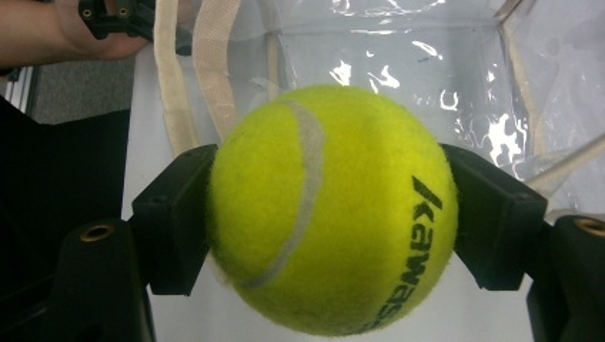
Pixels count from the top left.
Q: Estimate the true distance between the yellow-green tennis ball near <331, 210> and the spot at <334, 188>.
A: 0.2 inches.
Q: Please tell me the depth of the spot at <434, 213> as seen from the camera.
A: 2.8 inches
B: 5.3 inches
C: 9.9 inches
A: A
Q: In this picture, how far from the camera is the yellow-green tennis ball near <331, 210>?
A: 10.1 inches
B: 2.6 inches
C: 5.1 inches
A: B
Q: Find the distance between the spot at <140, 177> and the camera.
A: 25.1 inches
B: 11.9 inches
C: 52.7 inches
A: B
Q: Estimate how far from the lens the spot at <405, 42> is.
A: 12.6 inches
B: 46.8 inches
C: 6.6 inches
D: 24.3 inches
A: A
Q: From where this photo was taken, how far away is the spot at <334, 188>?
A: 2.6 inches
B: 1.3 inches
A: A
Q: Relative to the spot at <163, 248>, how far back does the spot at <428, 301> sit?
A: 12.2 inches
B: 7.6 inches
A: B
